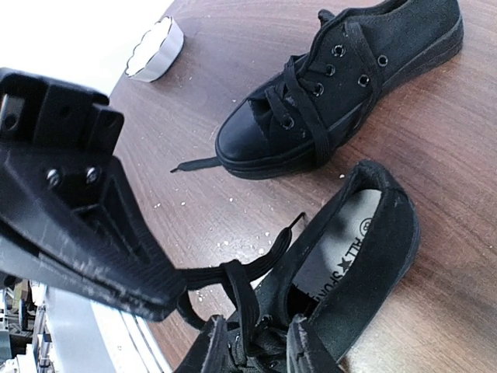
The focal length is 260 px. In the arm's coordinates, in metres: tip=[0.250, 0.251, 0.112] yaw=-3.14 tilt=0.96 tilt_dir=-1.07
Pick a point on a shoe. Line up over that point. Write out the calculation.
Shoe: at (287, 128)
Spot straight below the gripper: (337, 304)
Error right in the image ≈ -0.008 m
Error up in the image ≈ 0.122 m
Image right, in the arm's axes = (cos(yaw), sin(yaw)) = (cos(-3.14), sin(-3.14)) = (-1.000, -0.002)
Image up, in the arm's axes = (-sin(yaw), cos(yaw)) = (0.002, -1.000)
Move = error right × image right + error up × image up = -0.008 × (-1.000, -0.002) + 0.122 × (0.002, -1.000) = (0.008, -0.122) m
Target = tip + move = (0.250, 0.251) + (0.008, -0.122) = (0.258, 0.129) m
Length of the move = √(0.008² + (-0.122)²) = 0.122 m
Lined up already (within 0.02 m)? 0.122 ≥ 0.02, so no
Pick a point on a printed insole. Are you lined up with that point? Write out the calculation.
Printed insole: at (331, 256)
Spot straight below the gripper: (337, 304)
Error right in the image ≈ 0.006 m (measured parallel to the ground, though from here the point appears left of the landing spot)
Error up in the image ≈ 0.033 m
Image right, in the arm's axes = (cos(yaw), sin(yaw)) = (cos(-3.14), sin(-3.14)) = (-1.000, -0.002)
Image up, in the arm's axes = (-sin(yaw), cos(yaw)) = (0.002, -1.000)
Move = error right × image right + error up × image up = 0.006 × (-1.000, -0.002) + 0.033 × (0.002, -1.000) = (-0.006, -0.033) m
Target = tip + move = (0.250, 0.251) + (-0.006, -0.033) = (0.244, 0.218) m
Length of the move = √((-0.006)² + (-0.033)²) = 0.034 m
Lined up (within 0.02 m)? 0.034 ≥ 0.02, so no
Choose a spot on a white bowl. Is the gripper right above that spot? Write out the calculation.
White bowl: at (159, 47)
Spot straight below the gripper: (337, 304)
Error right in the image ≈ -0.218 m
Error up in the image ≈ 0.379 m
Image right, in the arm's axes = (cos(yaw), sin(yaw)) = (cos(-3.14), sin(-3.14)) = (-1.000, -0.002)
Image up, in the arm's axes = (-sin(yaw), cos(yaw)) = (0.002, -1.000)
Move = error right × image right + error up × image up = -0.218 × (-1.000, -0.002) + 0.379 × (0.002, -1.000) = (0.219, -0.379) m
Target = tip + move = (0.250, 0.251) + (0.219, -0.379) = (0.469, -0.128) m
Length of the move = √(0.219² + (-0.379)²) = 0.438 m
Lined up (within 0.02 m)? 0.438 ≥ 0.02, so no
